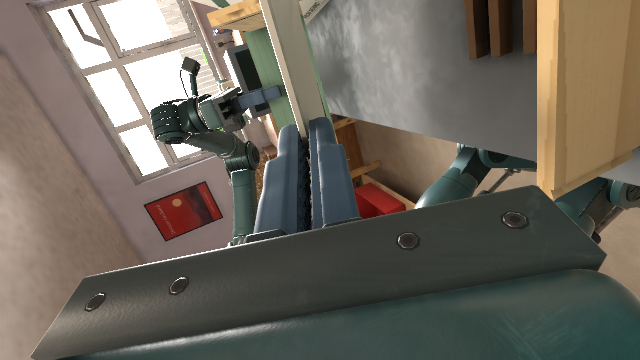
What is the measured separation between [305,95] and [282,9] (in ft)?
0.136

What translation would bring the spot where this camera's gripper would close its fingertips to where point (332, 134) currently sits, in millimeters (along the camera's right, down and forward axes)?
(11, 1, -20)

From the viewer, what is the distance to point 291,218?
0.092m

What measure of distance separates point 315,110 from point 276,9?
8.8 centimetres

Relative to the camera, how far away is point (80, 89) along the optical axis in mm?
2387

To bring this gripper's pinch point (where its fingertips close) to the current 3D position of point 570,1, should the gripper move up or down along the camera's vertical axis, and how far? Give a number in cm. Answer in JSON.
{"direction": "up", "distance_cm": 6.0}

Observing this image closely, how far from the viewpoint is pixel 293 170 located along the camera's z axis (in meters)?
0.113

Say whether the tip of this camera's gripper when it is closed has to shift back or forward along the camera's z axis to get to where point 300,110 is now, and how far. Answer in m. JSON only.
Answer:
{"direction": "back", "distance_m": 0.023}

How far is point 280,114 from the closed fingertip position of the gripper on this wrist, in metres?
0.400

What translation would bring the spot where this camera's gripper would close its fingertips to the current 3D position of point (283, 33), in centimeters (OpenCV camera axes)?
(-1.0, -4.1, -2.7)

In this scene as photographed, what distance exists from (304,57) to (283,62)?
0.328 feet

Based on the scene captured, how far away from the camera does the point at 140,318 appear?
2.38 inches

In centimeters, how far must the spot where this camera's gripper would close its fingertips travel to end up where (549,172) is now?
13.9

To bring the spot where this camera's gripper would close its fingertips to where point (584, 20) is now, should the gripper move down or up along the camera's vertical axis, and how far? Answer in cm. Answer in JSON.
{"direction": "up", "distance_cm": 5.4}

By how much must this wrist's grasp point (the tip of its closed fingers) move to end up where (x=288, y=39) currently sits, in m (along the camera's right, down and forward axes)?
(-0.009, -0.044, -0.014)

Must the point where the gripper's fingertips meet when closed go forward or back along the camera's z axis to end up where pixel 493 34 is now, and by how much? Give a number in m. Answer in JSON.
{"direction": "forward", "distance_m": 0.096}

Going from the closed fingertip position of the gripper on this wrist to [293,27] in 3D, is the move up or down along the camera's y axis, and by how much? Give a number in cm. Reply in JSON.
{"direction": "up", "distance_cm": 6.9}

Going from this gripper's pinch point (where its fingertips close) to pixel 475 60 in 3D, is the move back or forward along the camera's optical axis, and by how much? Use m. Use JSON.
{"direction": "forward", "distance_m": 0.139}

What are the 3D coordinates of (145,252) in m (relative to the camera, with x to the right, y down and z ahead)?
(-1.710, 0.710, 2.876)

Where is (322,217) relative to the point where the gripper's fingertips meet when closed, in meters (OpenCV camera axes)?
(0.006, 0.033, -0.062)
